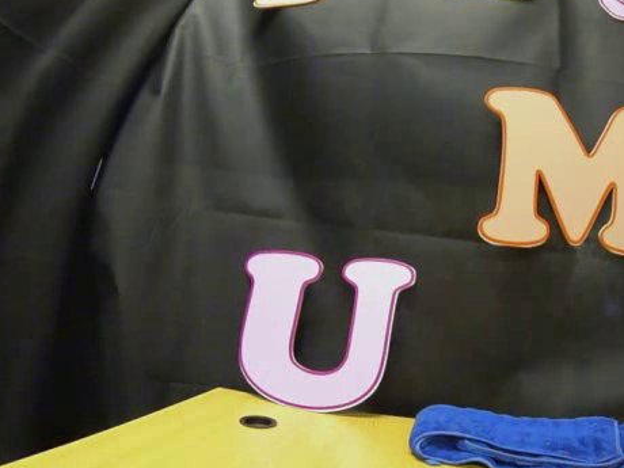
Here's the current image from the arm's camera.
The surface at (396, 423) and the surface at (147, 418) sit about 368 mm from each other.
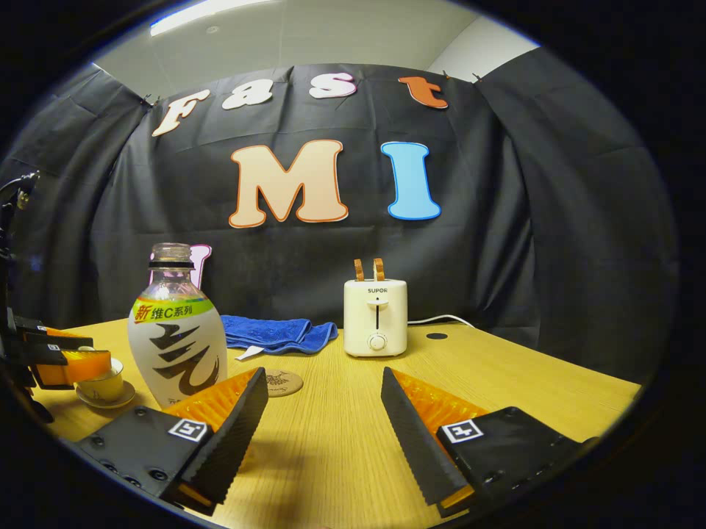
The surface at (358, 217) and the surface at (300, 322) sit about 319 mm from each other.
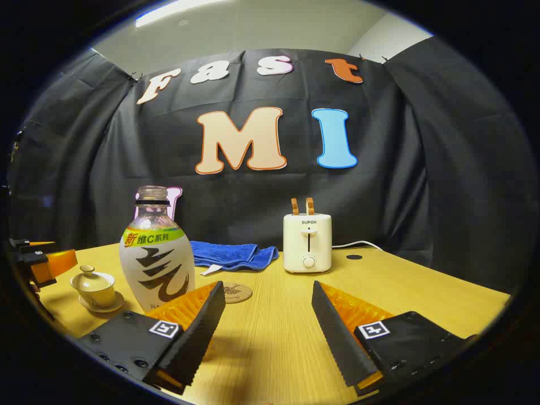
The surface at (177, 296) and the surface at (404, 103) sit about 922 mm from each other.
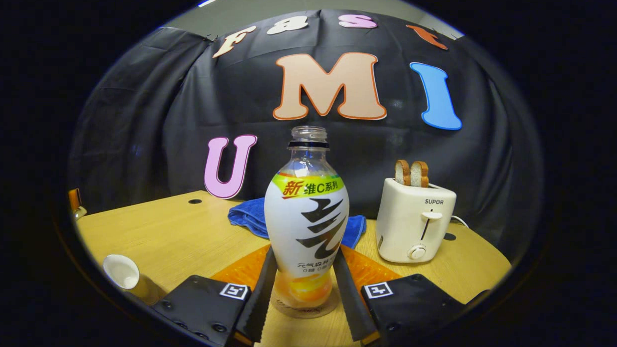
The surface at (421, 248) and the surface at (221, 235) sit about 368 mm from each other.
